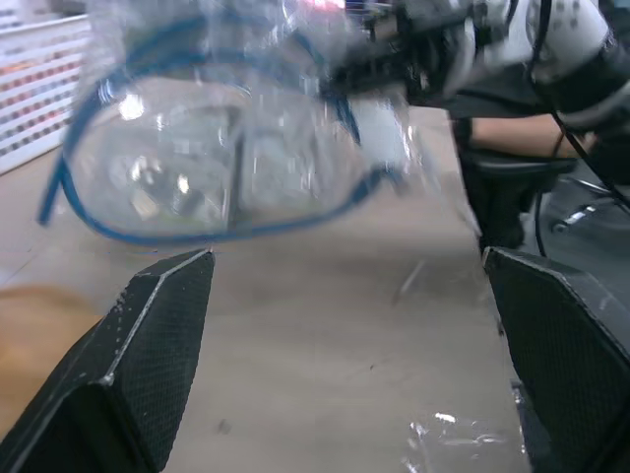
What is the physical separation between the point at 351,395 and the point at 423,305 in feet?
0.301

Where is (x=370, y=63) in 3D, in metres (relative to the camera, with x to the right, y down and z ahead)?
(0.035, -0.109, 0.241)

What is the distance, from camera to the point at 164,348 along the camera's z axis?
0.228 ft

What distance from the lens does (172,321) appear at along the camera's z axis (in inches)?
2.87

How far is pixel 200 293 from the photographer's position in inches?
3.53

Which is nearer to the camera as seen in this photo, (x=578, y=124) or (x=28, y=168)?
(x=578, y=124)

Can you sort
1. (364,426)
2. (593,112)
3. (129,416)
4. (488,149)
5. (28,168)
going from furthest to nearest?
(488,149), (28,168), (593,112), (364,426), (129,416)

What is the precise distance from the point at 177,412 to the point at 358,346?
18.6cm

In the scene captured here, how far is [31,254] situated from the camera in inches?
11.80

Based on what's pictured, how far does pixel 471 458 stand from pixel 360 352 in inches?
3.21

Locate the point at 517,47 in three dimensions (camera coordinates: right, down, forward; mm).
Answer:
(131, -124, 249)

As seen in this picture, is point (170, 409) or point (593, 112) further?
point (593, 112)

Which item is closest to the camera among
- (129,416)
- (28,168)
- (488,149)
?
(129,416)

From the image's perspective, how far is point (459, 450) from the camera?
206 millimetres

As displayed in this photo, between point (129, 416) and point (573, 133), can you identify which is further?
point (573, 133)

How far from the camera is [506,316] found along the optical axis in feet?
0.297

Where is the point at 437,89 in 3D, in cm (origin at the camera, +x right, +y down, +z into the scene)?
(7.8, -9.4, 24.6)

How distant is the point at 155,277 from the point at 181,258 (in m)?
0.014

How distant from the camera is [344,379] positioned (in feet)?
0.754

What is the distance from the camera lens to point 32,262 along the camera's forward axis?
0.965ft

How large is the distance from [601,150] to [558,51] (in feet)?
0.315

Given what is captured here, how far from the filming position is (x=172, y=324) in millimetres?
73
